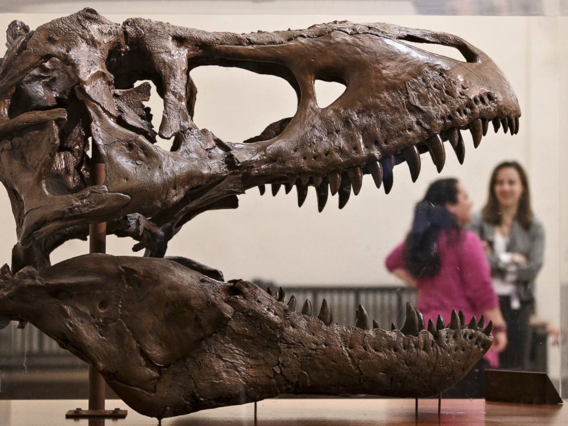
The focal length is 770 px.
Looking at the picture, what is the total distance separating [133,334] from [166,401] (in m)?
0.21

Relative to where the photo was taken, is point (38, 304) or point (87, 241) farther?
point (87, 241)

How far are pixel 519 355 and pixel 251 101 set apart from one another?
179 centimetres

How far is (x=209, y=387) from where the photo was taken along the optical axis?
2.17 meters

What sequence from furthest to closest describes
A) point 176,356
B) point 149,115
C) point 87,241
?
point 87,241 > point 149,115 > point 176,356

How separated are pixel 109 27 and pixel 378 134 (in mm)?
925

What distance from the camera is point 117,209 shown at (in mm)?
2137

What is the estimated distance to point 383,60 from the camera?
7.52 feet

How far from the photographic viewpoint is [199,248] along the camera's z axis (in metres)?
3.66

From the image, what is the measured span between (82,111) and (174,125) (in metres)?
0.36

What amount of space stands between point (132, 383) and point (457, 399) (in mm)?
1343

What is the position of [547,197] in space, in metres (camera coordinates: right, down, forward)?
(1.28, -0.07, 3.77)

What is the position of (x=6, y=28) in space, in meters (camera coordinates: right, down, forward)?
(-1.35, -0.90, 3.76)

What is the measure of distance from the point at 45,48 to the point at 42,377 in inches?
75.1

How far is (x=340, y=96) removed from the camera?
2.31m

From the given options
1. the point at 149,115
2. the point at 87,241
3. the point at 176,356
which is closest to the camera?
the point at 176,356

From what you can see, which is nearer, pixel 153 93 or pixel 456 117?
pixel 456 117

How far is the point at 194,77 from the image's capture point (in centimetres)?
374

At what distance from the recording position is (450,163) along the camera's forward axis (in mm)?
3771

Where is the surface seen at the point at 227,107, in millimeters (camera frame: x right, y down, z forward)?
(-270, -499, 3662)

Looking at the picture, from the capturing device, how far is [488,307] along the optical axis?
3.70m

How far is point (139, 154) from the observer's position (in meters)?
2.19

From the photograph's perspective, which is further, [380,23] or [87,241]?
[87,241]
